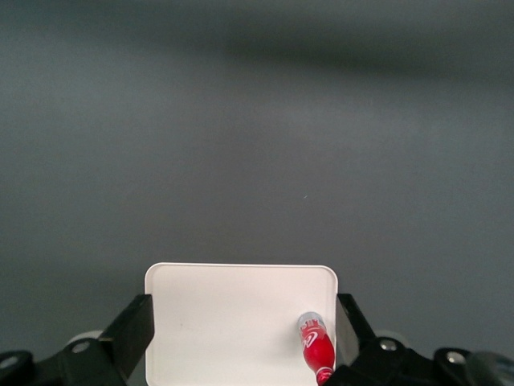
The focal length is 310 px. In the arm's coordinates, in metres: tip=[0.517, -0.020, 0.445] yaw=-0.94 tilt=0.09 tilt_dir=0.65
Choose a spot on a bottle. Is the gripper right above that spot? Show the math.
Bottle: pixel (318, 349)
Spot straight below the gripper: (257, 213)
Offset right in the image ≈ 0.092 m
Offset up in the image ≈ -0.205 m
Image right, in the arm's axes = (cos(yaw), sin(yaw)) = (cos(-0.94), sin(-0.94)) = (0.590, -0.808)
Image up, in the arm's axes = (-sin(yaw), cos(yaw)) = (0.808, 0.590)
Move = offset right × image right + offset up × image up = 0.092 × (0.590, -0.808) + (-0.205) × (0.808, 0.590) = (-0.111, -0.195) m
Goal = tip + move = (0.517, -0.020) + (-0.111, -0.195) = (0.406, -0.215) m
Length of the move = √((-0.111)² + (-0.195)²) = 0.224 m
Lined up (within 0.02 m)? 0.224 ≥ 0.02, so no
